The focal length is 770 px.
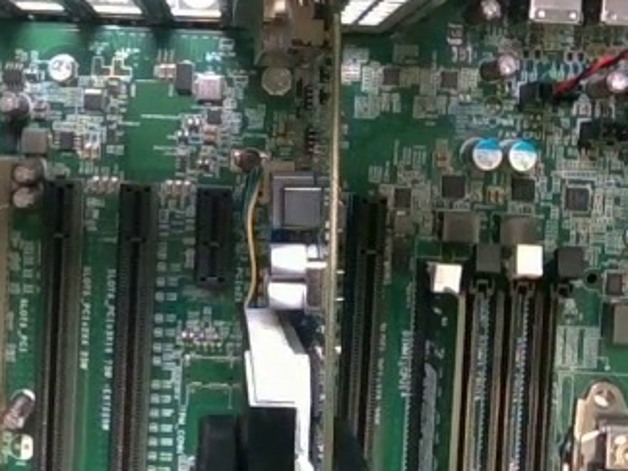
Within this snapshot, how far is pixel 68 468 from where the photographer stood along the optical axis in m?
0.21

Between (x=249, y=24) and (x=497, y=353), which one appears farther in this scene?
(x=497, y=353)

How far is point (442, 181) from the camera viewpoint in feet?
0.70

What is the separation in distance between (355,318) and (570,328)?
5.9 centimetres

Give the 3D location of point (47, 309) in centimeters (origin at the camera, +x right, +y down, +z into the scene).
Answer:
(-7.3, 2.0, 20.5)

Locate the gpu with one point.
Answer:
(293, 264)

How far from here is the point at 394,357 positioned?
21.6 centimetres

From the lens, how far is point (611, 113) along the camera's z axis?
213 millimetres

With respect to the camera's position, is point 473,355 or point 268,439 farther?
point 473,355

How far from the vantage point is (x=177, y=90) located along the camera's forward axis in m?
0.20

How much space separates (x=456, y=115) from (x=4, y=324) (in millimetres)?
135

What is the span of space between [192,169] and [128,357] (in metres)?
0.05

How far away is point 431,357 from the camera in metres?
0.22

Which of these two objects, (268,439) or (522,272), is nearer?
(268,439)

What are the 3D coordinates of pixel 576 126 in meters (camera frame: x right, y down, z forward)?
(0.070, -0.030, 0.214)

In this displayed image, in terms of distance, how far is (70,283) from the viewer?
0.671 ft

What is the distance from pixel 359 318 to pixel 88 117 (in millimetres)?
91

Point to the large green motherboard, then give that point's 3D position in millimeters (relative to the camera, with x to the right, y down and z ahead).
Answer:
(161, 117), at (-41, -32, 202)

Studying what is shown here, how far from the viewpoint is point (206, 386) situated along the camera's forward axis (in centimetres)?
21.2
